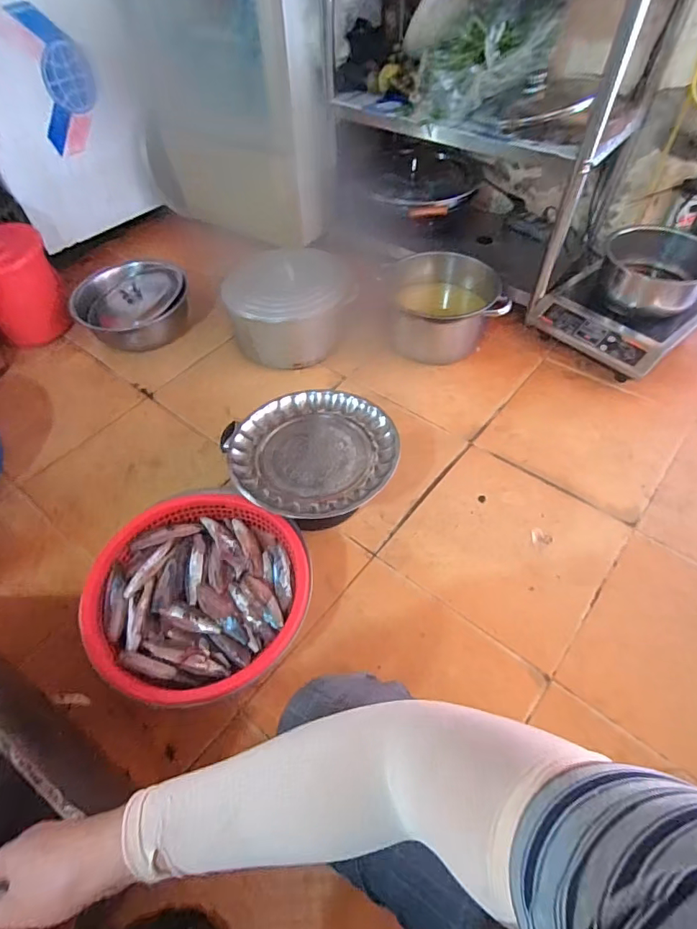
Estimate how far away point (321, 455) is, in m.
0.905
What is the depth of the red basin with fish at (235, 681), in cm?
88.9
